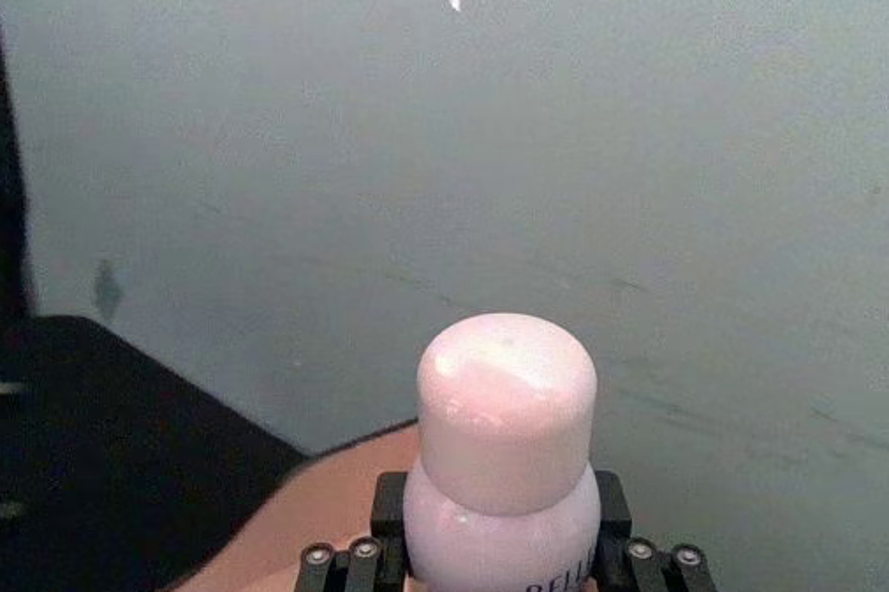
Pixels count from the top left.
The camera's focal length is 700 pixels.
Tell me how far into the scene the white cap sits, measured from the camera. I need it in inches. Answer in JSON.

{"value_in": 4.7}

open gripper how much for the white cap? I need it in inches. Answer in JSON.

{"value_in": 1.2}

